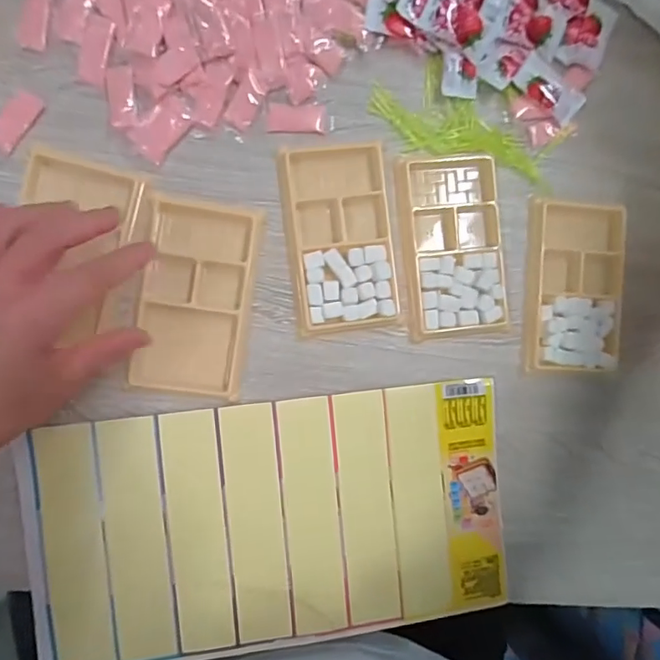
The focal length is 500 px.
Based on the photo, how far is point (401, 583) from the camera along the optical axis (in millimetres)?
374

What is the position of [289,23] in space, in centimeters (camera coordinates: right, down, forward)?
(-2.8, -21.3, 34.7)

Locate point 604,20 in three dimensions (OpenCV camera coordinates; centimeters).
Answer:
(21.2, -23.9, 38.3)

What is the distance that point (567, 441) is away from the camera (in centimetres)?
39.6

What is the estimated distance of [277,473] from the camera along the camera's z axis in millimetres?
356

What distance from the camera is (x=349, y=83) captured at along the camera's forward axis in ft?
1.196

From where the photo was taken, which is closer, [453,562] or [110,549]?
[110,549]

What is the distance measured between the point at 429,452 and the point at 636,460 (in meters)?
0.174

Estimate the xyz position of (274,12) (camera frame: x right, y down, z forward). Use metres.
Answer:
(-0.038, -0.218, 0.343)

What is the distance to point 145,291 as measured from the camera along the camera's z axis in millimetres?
338

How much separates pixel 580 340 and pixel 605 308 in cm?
3.3

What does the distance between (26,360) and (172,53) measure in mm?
227

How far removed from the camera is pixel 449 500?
0.380m

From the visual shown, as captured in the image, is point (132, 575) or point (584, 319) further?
point (584, 319)

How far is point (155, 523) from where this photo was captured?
346 mm

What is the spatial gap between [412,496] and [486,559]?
7.7 centimetres

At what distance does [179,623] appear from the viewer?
0.354 m

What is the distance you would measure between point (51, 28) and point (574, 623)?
117.7cm

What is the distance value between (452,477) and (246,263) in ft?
0.719

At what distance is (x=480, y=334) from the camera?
378mm
